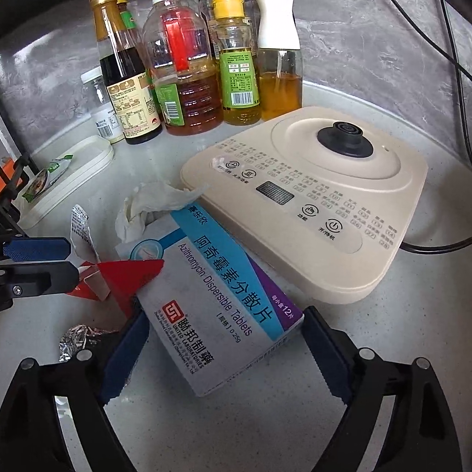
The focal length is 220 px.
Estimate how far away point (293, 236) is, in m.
0.119
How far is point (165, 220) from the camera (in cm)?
13.8
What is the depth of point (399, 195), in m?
0.127
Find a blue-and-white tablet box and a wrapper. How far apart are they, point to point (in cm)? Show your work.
Blue-and-white tablet box: at (224, 309), depth ≈ 10.4 cm
Wrapper: at (129, 276), depth ≈ 11.3 cm
Gap across the image ≈ 5.3 cm
Depth gap = 11.3 − 10.4 = 0.9 cm
Straight-line distance = √(gap across the image² + depth gap²) = √(5.3² + 0.9²) = 5.4 cm
